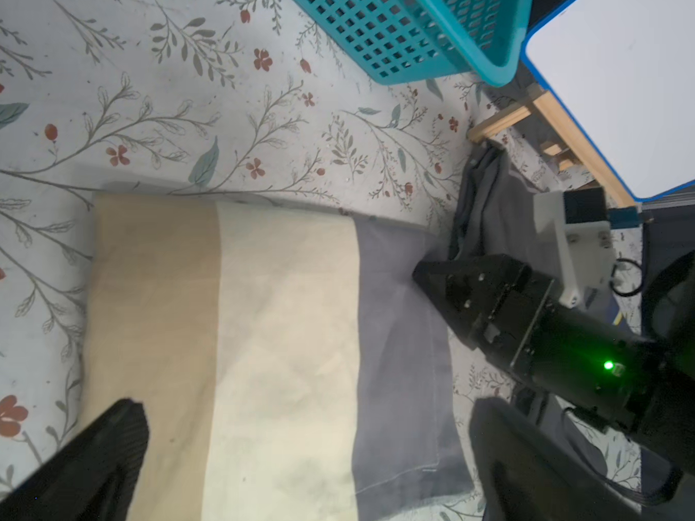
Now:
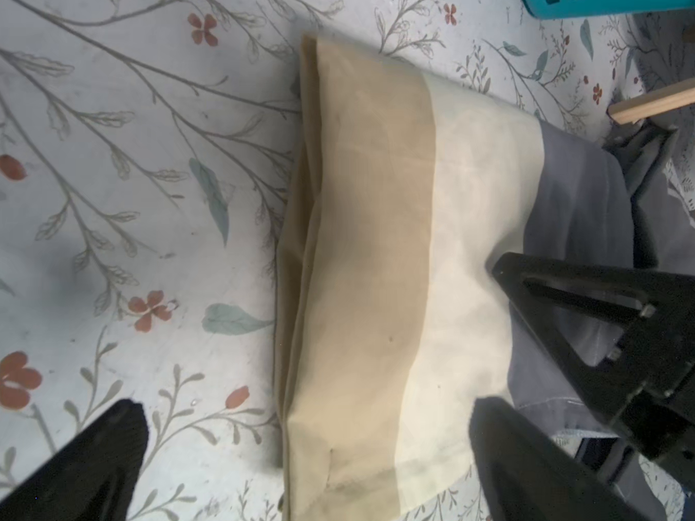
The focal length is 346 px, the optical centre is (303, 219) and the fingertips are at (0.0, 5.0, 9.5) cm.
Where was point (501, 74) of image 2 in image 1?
[361, 130]
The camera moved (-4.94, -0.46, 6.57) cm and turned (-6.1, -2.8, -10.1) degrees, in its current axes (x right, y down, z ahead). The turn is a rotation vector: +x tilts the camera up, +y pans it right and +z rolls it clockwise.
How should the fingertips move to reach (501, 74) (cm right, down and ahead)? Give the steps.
Match in image 1: (361, 130)
Lens distortion: small
With the camera's turn undone = (361, 130) rotated by (6.1, 2.8, 10.1) degrees = (399, 102)
Parallax in x = 399 − 501 = -102 px
Pixels from centre = 399 − 303 = 96 px
Depth = (focal length × move right − pixels from centre × move ahead) ÷ parallax = (346 × (-4.94) − 96 × 6.57) ÷ (-102) = (-1709.24 − 630.72) ÷ (-102) = -2339.96 ÷ (-102) = 22.9 cm
Right of the camera ≈ 13.1 cm
Down from the camera ≈ -9.0 cm
Offset = (right, down, depth) − fingertips = (13.1, -9.0, 22.9) − (0.0, 5.0, 9.5) = (13.1, -14.0, 13.4) cm
Between the fingers? no
